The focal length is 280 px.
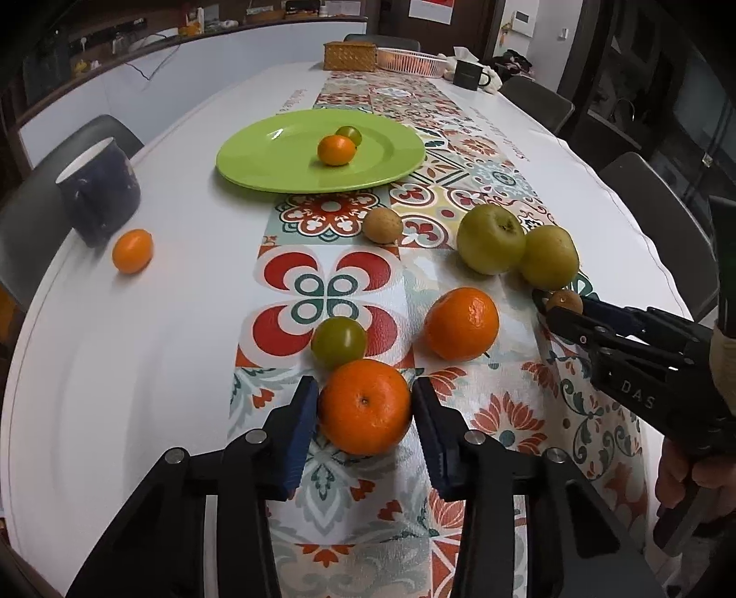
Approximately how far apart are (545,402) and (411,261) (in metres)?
0.130

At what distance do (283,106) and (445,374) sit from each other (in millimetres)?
489

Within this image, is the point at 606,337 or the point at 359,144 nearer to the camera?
the point at 606,337

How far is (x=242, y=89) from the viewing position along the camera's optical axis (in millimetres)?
483

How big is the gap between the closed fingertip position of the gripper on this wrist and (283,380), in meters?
0.044

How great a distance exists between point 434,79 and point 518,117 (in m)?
0.328

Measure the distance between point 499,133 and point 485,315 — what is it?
0.461 meters

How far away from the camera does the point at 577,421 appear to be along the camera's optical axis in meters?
0.136

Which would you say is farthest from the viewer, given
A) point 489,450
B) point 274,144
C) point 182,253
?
point 274,144

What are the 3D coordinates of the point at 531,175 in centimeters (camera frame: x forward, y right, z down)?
(30.9, 23.2, -19.2)

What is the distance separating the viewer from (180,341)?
0.478 ft

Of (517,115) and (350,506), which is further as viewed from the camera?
(517,115)

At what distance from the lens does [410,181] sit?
0.251 metres

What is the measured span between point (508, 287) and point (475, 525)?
0.176 metres

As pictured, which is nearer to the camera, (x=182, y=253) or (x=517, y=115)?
(x=182, y=253)

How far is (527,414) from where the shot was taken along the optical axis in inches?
5.44

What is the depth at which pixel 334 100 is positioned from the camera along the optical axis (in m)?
0.403

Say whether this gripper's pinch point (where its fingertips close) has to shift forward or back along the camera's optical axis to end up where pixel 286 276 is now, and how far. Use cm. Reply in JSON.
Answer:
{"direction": "forward", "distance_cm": 4.6}

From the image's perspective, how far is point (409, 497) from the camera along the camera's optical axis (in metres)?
0.113

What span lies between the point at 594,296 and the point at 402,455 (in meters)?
0.221

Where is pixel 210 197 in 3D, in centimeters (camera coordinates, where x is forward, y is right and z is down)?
(22.2, -14.5, -10.9)

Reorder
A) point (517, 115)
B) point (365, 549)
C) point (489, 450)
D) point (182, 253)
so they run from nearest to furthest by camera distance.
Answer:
point (489, 450) → point (365, 549) → point (182, 253) → point (517, 115)

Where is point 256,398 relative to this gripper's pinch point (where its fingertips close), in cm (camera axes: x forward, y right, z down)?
(0.4, -5.6, 0.9)

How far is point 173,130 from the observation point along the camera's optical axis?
1.132 feet

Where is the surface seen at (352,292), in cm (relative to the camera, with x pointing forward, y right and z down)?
(17.4, -0.8, -1.2)

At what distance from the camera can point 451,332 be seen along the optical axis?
0.131 metres

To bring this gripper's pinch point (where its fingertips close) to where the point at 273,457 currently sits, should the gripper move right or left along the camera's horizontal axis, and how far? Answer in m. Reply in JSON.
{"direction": "left", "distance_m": 0.026}
